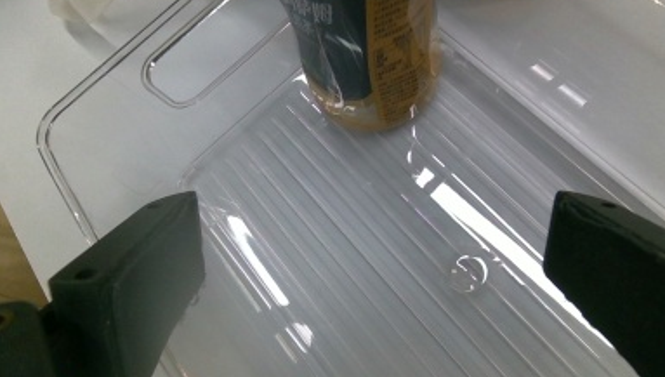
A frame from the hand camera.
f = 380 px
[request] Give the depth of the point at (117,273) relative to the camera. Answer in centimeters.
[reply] I'd say 6.1 cm.
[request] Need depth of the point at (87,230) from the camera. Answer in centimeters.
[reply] That's 20.1 cm.
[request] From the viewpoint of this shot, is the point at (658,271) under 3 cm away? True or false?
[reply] False
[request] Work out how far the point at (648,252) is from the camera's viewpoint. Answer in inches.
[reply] Its depth is about 2.5 in.
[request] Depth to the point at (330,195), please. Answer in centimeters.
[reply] Around 17.7 cm.
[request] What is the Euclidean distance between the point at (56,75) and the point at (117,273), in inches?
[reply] I'd say 9.1 in.
